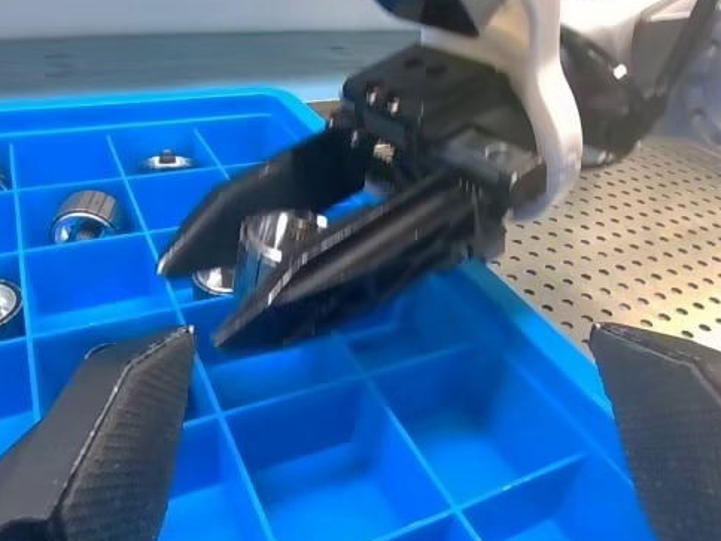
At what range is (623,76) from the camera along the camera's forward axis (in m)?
0.190

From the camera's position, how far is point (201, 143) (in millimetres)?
349

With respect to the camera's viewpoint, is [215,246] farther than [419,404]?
No

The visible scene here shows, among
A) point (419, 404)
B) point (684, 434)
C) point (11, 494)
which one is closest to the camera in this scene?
point (11, 494)

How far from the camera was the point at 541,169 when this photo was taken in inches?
6.38

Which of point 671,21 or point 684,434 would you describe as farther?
point 671,21

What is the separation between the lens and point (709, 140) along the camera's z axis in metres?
0.216

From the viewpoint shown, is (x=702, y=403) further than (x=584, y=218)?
No

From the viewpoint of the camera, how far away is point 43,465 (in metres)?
0.062

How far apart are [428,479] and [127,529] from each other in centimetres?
13.0

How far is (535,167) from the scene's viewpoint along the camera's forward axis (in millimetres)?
159

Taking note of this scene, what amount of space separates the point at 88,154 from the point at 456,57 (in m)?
0.241

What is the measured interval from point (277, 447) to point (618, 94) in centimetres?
16.4

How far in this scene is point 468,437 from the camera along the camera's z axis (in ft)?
0.763

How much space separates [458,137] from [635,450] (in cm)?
9.9

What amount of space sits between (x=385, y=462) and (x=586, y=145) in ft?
0.416

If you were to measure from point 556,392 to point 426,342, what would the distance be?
0.070 m

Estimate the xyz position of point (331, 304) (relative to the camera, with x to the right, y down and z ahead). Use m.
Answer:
(-0.008, 0.009, 0.161)

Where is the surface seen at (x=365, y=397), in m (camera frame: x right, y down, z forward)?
(0.002, 0.047, 0.215)

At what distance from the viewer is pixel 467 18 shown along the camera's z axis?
0.153 metres

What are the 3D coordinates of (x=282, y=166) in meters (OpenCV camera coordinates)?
(-0.027, -0.035, 0.197)

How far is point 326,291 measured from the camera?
15.4 cm

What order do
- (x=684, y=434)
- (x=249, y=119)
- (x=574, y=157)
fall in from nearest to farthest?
(x=684, y=434)
(x=574, y=157)
(x=249, y=119)
